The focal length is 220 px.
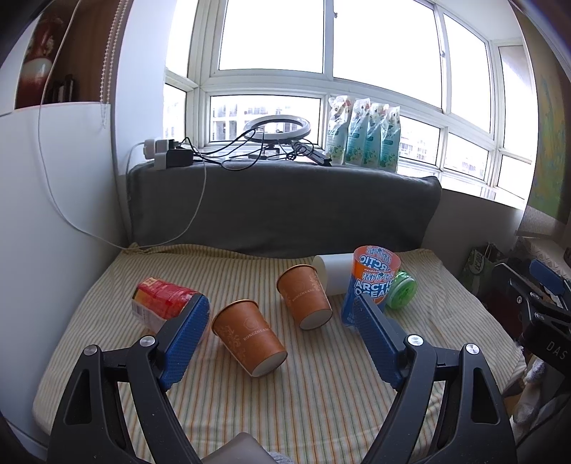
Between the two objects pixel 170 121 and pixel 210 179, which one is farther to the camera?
pixel 170 121

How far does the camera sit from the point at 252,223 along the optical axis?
0.502 metres

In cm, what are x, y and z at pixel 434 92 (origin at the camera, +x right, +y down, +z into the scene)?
(108.2, -101.5, 100.7)

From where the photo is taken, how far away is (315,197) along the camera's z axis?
0.492 meters

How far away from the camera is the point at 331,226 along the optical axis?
0.524 metres

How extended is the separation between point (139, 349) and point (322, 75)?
1.347m

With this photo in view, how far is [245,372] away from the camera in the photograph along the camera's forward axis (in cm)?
23.9

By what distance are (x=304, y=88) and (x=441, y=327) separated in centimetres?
122.3

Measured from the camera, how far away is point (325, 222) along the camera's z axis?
518 millimetres

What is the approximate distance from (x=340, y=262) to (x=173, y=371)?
0.326 metres

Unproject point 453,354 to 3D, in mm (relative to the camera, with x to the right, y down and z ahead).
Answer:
(71, 49, 60)

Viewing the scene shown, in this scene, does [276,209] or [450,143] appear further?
[450,143]

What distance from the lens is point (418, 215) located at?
528 millimetres

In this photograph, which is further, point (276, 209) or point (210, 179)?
point (276, 209)

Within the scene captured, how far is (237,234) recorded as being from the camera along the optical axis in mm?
508

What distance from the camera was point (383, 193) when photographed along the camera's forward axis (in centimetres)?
50.0

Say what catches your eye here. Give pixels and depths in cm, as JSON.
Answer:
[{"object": "white cup", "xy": [334, 273], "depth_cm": 35.0}, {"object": "red-labelled bottle", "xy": [162, 301], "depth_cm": 24.1}, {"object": "grey cushion", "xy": [286, 207], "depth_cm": 49.5}]

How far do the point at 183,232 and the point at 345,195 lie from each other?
399 millimetres
